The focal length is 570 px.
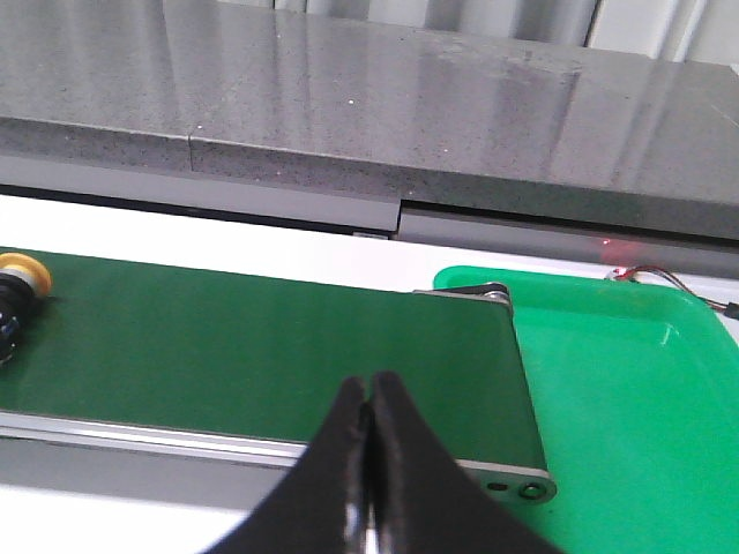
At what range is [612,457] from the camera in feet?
1.363

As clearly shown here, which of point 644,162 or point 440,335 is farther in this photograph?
point 644,162

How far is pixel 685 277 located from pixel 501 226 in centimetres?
20.4

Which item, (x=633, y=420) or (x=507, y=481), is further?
(x=633, y=420)

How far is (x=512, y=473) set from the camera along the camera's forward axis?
1.042 feet

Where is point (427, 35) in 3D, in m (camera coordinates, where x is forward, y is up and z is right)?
(1.005, 0.402, 0.109)

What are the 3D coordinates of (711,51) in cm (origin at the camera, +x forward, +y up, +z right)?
(104.1, 38.6, 62.9)

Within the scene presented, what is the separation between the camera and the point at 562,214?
1.921 ft

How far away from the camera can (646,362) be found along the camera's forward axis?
505mm

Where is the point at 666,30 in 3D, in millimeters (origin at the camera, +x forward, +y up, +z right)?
(1015, 413, 533)

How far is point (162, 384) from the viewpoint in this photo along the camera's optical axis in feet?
1.122

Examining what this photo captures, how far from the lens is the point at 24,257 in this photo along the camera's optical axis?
385mm

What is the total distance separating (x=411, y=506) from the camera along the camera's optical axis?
69mm

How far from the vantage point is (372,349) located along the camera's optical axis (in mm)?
387

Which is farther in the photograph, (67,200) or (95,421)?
(67,200)

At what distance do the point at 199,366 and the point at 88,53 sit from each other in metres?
0.555

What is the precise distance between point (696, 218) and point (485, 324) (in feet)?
1.011

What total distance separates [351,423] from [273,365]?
28.2cm

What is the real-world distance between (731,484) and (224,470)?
352 mm

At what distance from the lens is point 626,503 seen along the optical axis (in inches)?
15.14

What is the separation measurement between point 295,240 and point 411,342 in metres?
0.246

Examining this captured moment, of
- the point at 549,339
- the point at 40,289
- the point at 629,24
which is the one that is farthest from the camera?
the point at 629,24

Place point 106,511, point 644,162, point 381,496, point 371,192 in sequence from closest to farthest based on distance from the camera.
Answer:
point 381,496
point 106,511
point 371,192
point 644,162
